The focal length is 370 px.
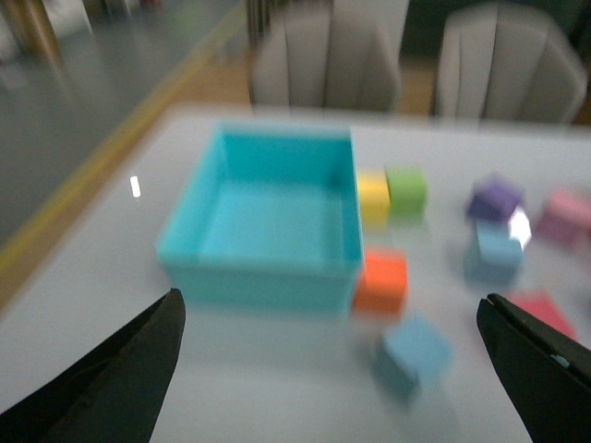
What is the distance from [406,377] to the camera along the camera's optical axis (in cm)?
35.8

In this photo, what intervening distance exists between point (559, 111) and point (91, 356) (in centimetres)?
122.5

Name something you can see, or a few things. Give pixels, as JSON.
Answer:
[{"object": "turquoise bin", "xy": [263, 278]}]

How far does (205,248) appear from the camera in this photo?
21.52 inches

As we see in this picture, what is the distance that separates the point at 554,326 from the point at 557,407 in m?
0.389

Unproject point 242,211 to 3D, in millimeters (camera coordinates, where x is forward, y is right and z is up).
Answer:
(608, -86, 24)

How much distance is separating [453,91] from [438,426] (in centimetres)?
88.4

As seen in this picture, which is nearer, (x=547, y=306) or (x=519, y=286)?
(x=547, y=306)

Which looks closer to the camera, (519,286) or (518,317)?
(518,317)

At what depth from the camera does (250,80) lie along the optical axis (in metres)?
0.993

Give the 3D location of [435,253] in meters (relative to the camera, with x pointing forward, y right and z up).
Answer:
(0.538, 0.206, -0.039)

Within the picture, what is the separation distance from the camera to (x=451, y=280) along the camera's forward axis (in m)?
0.503

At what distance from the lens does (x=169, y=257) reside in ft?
1.370

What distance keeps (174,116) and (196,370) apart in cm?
66.5

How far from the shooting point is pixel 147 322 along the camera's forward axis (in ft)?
0.274

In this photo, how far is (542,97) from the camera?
0.998m

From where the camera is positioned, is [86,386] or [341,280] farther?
[341,280]

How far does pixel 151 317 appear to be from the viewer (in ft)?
0.279
